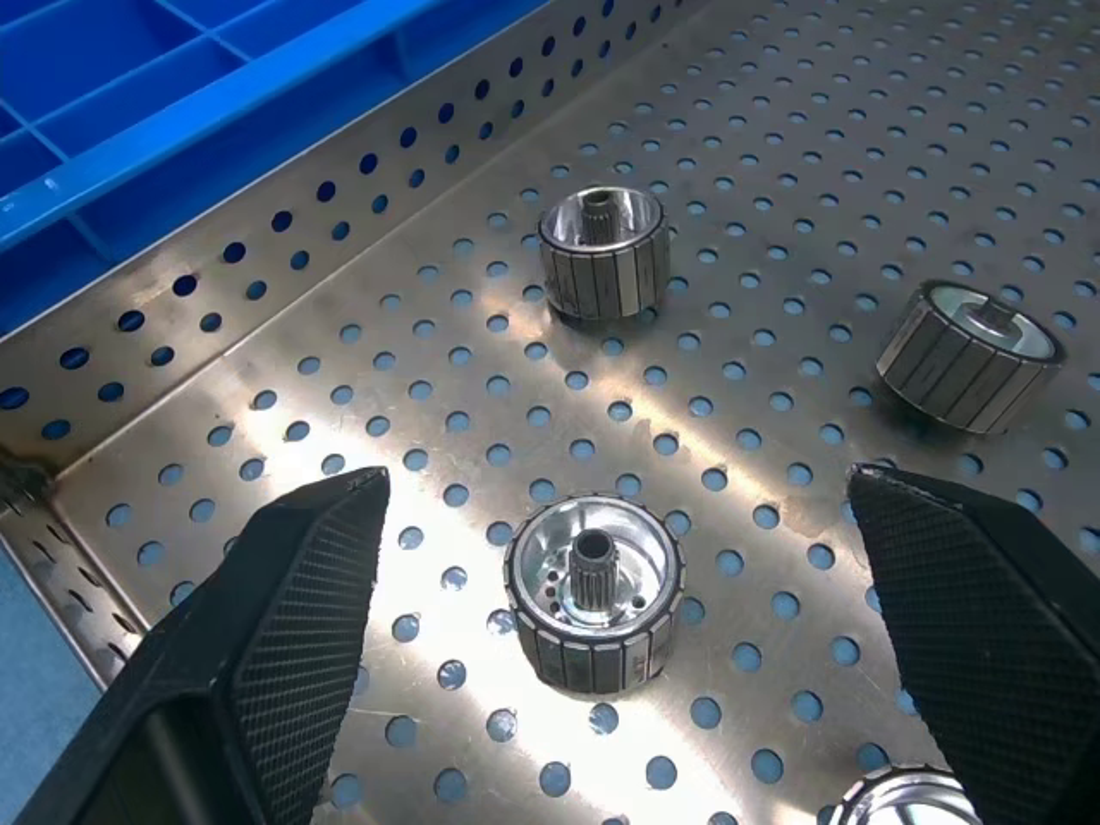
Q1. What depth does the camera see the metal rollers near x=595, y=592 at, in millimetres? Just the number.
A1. 146

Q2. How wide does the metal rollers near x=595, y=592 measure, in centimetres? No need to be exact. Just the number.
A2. 4

